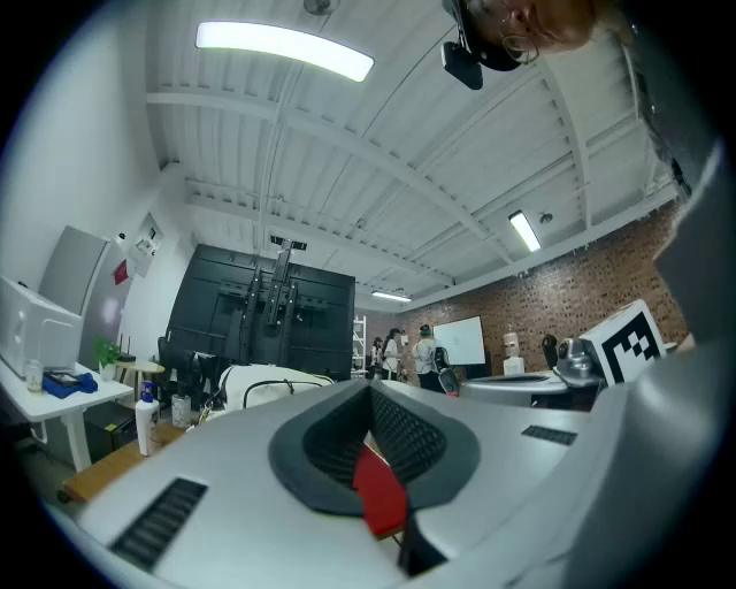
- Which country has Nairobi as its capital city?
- Kenya
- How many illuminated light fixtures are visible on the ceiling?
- There are three illuminated light fixtures on the ceiling.
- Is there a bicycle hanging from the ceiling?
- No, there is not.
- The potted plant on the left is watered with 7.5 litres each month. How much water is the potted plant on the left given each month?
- 7.5 litres
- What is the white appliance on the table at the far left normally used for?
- It is a microwave oven, which is normally used for heating food.
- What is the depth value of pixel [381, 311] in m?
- about 5.47 m
